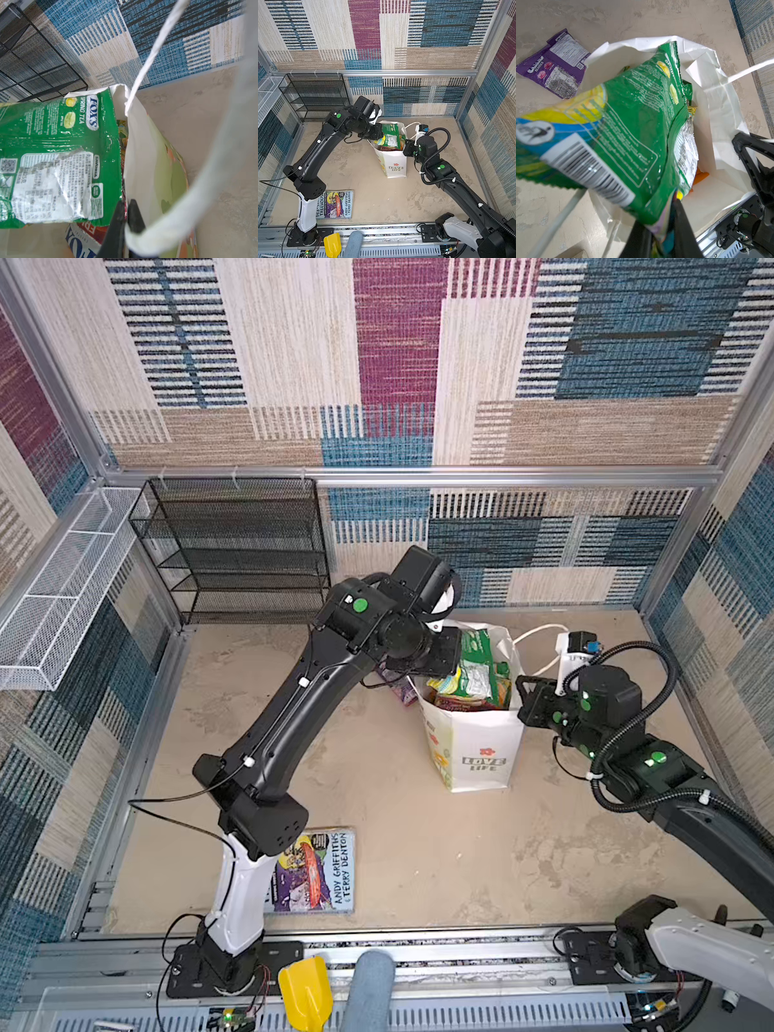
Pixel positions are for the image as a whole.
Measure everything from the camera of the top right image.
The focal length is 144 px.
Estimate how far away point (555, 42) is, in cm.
32.4
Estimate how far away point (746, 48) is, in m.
0.59
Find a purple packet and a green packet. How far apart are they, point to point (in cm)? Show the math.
Purple packet: pixel (554, 66), depth ≈ 31.6 cm
Green packet: pixel (632, 124), depth ≈ 7.6 cm
Difference across the image ≈ 24.8 cm
Depth difference = 31.6 − 7.6 = 24.0 cm
Distance = √(difference across the image² + depth difference²) = √(24.8² + 24.0²) = 34.5 cm
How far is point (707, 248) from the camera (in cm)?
43.4
